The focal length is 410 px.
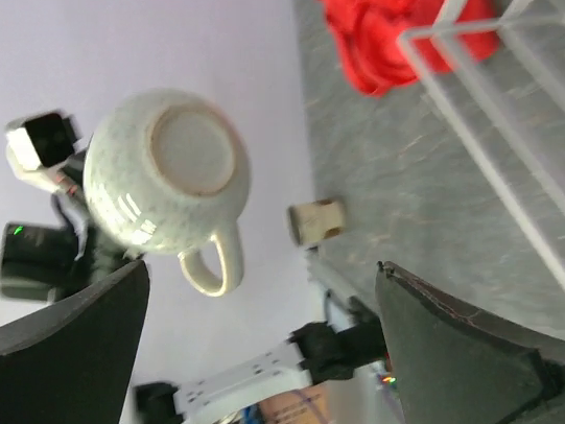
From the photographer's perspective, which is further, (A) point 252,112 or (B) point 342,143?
(A) point 252,112

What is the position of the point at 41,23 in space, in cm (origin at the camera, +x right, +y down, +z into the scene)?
(-40.0, -31.3, 66.5)

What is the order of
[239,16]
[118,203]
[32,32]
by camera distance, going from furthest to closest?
[239,16] → [32,32] → [118,203]

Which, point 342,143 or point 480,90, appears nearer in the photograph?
point 480,90

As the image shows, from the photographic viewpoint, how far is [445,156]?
445mm

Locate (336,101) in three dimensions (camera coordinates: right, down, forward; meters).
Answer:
(0.085, -0.174, 0.655)

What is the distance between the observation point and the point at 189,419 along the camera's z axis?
1.846 feet

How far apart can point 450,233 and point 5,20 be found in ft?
2.435

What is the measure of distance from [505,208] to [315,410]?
0.751 metres

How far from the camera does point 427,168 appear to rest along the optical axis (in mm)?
477

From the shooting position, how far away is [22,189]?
2.322 feet

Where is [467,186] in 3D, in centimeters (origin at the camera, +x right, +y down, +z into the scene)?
(18.8, -2.6, 42.4)

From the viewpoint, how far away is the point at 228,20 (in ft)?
2.513

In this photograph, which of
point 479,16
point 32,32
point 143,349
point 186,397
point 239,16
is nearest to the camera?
point 479,16

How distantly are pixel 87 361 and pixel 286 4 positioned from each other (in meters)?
0.780

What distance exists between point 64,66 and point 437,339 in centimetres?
77.5

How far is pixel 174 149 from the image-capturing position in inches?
8.53

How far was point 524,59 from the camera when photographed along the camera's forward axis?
33.6 centimetres

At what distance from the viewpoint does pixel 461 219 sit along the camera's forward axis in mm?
442

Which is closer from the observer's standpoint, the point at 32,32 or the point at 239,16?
the point at 32,32

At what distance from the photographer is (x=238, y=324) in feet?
3.050

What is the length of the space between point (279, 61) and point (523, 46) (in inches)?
21.51

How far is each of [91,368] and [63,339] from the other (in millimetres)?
17
